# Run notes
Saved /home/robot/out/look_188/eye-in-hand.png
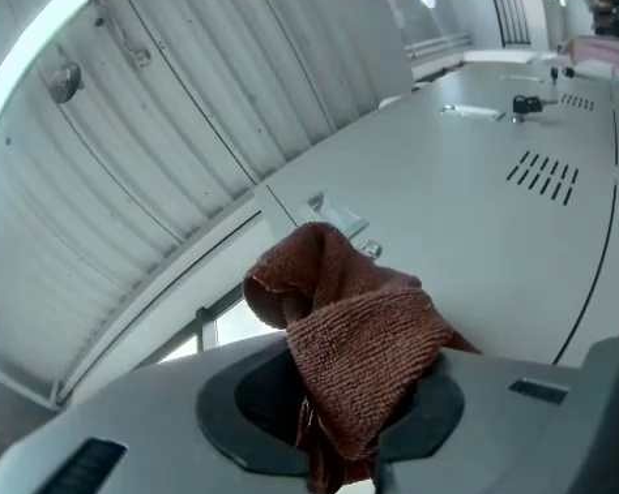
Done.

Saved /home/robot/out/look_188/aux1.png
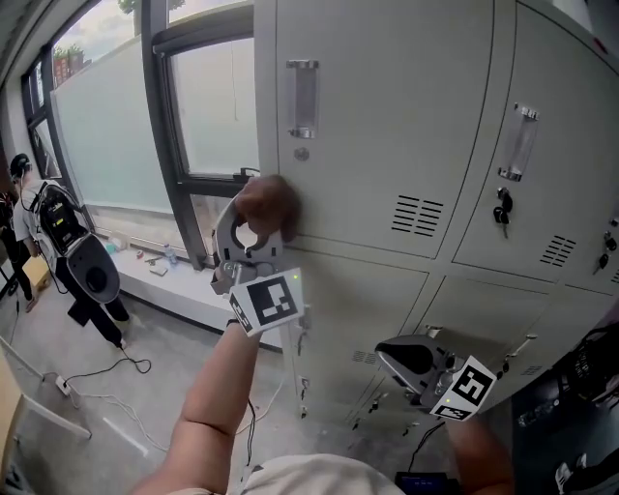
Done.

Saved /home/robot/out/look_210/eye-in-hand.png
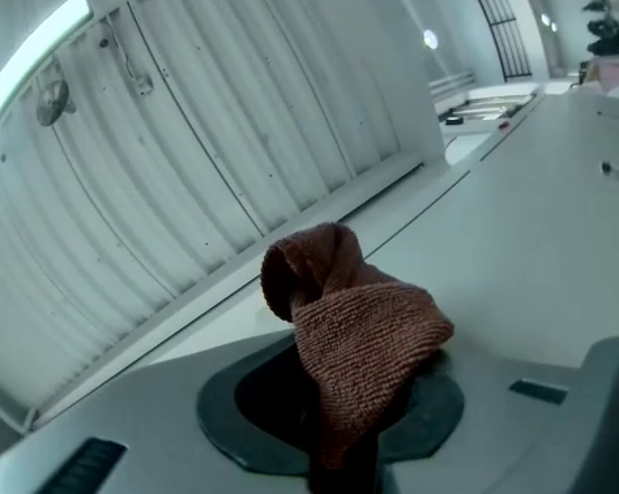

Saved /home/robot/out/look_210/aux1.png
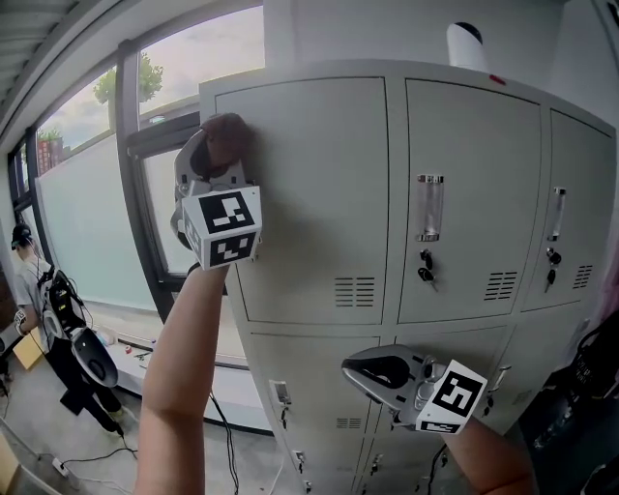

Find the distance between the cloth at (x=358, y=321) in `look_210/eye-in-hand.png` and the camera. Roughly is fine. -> Close to 0.07 meters.
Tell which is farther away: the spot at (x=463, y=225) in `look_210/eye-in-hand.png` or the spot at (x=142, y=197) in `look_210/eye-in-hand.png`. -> Farther: the spot at (x=142, y=197) in `look_210/eye-in-hand.png`
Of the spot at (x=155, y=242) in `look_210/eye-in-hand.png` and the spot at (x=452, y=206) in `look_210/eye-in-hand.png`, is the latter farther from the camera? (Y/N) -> N
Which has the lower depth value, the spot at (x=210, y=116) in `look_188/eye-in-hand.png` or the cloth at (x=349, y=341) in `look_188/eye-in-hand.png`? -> The cloth at (x=349, y=341) in `look_188/eye-in-hand.png`, it seems.
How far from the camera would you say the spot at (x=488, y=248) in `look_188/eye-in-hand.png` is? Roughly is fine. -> Close to 0.10 meters.
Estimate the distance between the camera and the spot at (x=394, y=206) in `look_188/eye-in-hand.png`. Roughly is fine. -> It's 0.17 meters away.
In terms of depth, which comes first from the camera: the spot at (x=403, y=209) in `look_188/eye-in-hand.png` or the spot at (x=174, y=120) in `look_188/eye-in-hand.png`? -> The spot at (x=403, y=209) in `look_188/eye-in-hand.png` is nearer the lens.
